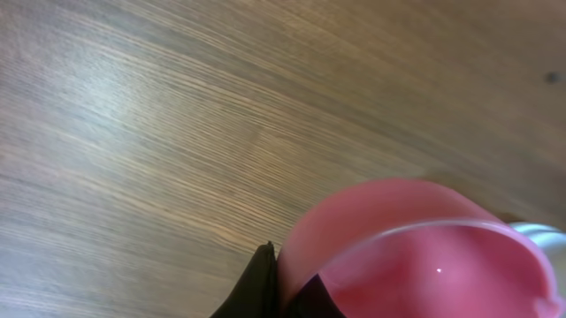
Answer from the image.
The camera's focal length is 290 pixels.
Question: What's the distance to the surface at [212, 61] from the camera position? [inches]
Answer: 9.1 inches

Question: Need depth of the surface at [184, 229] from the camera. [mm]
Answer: 229 millimetres

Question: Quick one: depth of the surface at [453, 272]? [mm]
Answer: 110 millimetres

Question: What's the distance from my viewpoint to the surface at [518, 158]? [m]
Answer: 0.320 metres

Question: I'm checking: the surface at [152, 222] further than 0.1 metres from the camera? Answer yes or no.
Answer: Yes

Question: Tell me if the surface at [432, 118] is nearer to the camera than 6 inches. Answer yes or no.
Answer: No

